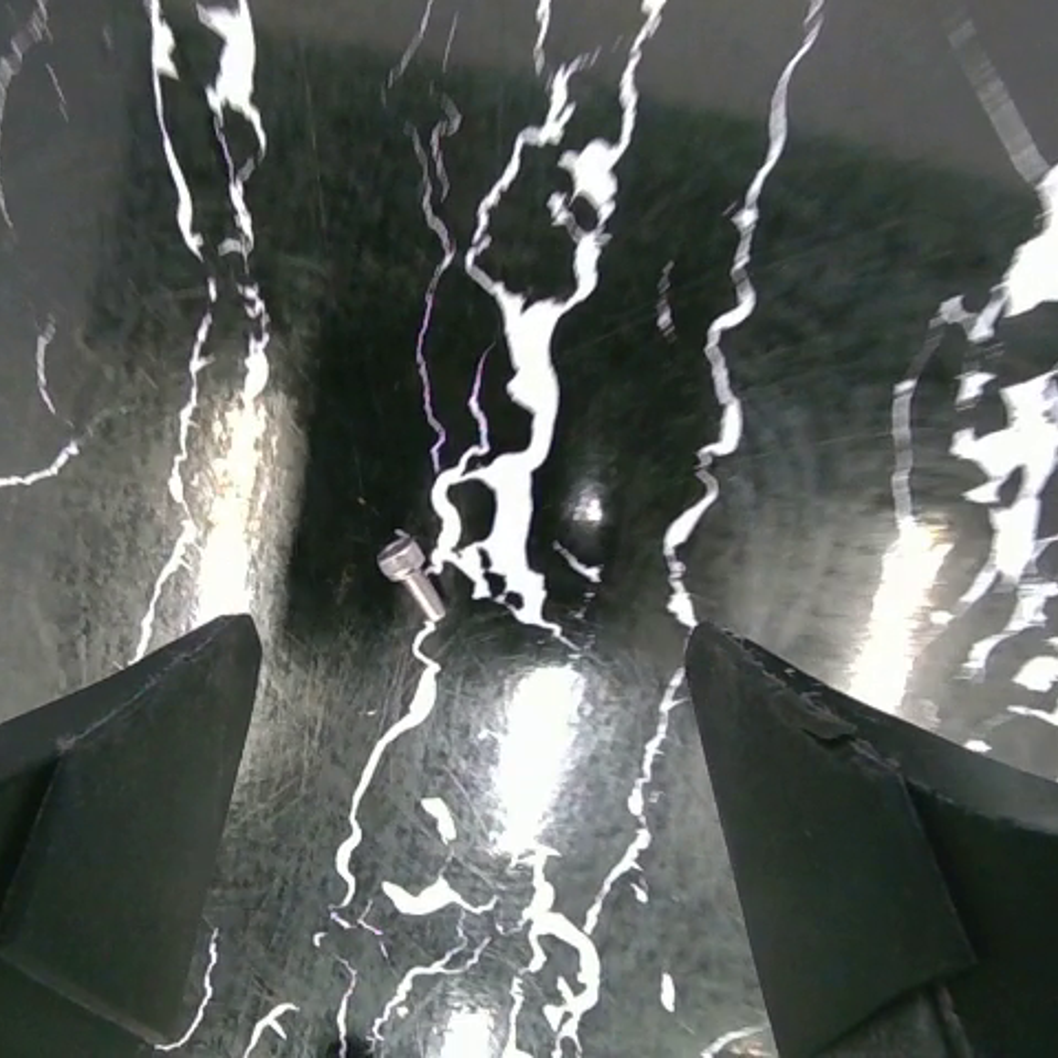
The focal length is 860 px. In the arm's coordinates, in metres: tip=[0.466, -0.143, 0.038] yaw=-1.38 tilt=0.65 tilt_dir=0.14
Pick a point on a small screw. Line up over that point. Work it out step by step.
Small screw: pixel (400, 560)
Where the gripper would land: (469, 607)
Offset right in the picture ~ -0.013 m
Offset up in the picture ~ 0.012 m
Picture right, in the arm's axes = (cos(yaw), sin(yaw)) = (cos(-1.38), sin(-1.38)) = (0.190, -0.982)
Picture up, in the arm's axes = (-sin(yaw), cos(yaw)) = (0.982, 0.190)
Move = offset right * picture right + offset up * picture up = -0.013 * (0.190, -0.982) + 0.012 * (0.982, 0.190) = (0.009, 0.015) m
New position = tip + move = (0.466, -0.143) + (0.009, 0.015) = (0.475, -0.128) m
Length of the move = sqrt(0.009**2 + 0.015**2) = 0.017 m
Already lined up (within 0.02 m)? 0.017 < 0.02, so yes
